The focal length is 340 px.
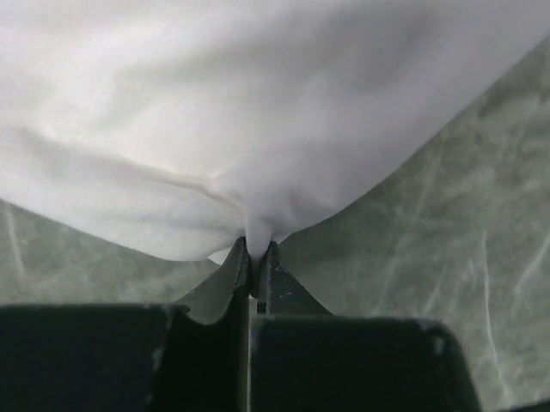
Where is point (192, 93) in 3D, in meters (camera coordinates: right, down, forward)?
(-0.031, -0.043, 0.127)

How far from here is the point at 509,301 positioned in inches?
7.46

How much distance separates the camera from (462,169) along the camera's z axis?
0.153 meters

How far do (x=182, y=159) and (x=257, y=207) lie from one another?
3.6 cm

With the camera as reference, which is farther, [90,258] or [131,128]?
[90,258]

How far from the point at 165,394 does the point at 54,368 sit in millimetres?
12

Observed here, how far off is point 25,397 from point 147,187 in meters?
0.114

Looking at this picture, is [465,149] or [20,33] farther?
[465,149]

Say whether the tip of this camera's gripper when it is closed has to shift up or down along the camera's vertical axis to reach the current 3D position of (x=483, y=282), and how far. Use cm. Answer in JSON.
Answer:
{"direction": "down", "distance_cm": 2.3}

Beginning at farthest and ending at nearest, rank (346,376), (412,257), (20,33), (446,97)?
(412,257) > (446,97) > (20,33) > (346,376)

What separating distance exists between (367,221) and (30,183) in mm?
143

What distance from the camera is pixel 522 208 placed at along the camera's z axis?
6.51 inches

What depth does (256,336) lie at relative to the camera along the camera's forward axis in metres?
0.032

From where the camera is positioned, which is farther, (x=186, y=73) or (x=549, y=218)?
(x=549, y=218)

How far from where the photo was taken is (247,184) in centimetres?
13.7

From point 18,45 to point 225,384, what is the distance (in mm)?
129

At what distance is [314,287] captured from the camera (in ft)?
0.559

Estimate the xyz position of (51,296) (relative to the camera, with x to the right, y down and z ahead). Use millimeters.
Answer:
(-104, 42, 156)

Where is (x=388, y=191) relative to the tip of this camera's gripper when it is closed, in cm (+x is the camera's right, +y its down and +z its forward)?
(5.9, -2.5, 0.4)

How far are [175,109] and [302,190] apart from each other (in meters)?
0.059

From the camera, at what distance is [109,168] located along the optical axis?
0.434 ft

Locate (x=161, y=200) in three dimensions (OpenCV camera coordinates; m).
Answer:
(-0.046, -0.003, 0.137)

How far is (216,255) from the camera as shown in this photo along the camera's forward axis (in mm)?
151

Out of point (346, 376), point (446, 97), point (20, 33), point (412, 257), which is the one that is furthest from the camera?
point (412, 257)

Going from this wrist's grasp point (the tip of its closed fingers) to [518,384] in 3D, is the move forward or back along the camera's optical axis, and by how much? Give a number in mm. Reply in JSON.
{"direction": "forward", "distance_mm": 70}

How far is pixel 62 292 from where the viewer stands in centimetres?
15.6

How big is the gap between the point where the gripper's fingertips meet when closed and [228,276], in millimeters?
50
